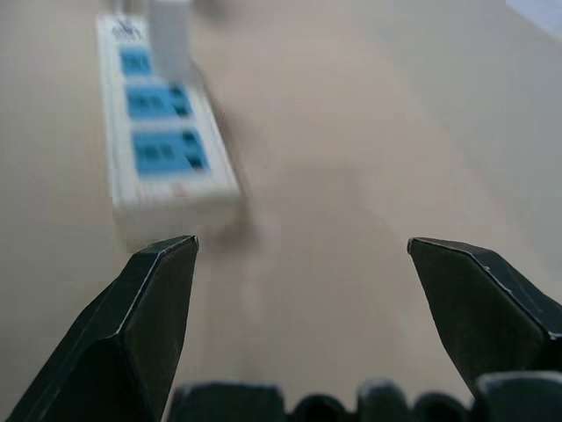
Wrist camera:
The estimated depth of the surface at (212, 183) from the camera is 0.178 m.
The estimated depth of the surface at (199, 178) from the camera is 0.178 m.
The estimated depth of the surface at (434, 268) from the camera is 0.091 m.
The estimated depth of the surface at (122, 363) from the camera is 0.059 m.
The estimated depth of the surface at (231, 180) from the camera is 0.183 m.
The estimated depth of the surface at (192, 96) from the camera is 0.215 m.
